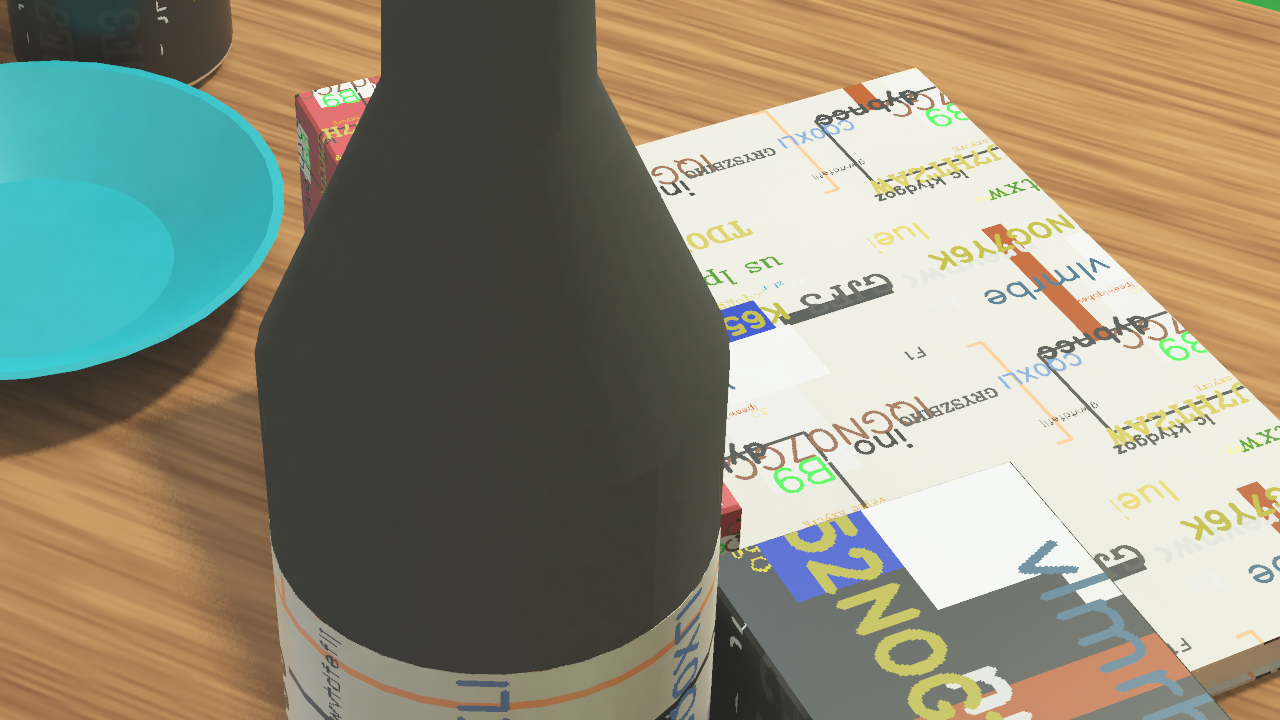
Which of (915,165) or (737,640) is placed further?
(915,165)

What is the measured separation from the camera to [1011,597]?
0.48 metres

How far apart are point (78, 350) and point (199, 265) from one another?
0.04 m

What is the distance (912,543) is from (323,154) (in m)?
0.21

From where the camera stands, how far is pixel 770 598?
0.48 m

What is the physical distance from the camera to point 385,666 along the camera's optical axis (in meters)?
0.42

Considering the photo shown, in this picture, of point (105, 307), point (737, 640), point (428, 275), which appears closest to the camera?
point (428, 275)

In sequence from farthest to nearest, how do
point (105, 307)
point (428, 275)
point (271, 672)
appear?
point (105, 307)
point (271, 672)
point (428, 275)

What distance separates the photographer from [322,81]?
31.86 inches

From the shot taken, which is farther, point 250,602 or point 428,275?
point 250,602

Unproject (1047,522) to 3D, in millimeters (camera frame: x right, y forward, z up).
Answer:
(75, 492, -30)

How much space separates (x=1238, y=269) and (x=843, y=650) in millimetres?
322

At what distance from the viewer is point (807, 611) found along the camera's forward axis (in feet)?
1.55

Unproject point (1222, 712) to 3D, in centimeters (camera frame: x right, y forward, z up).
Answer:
(10.0, 45.7, -6.0)

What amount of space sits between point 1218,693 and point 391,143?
31.3cm

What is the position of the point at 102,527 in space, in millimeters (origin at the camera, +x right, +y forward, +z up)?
(-133, 660, -41)

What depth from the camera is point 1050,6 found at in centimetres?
85.1

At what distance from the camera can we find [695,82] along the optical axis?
32.03 inches

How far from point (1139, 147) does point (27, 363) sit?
1.082ft

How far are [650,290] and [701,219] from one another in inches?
13.36

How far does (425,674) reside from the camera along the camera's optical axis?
1.388 feet

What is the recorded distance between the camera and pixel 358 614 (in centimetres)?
42.1
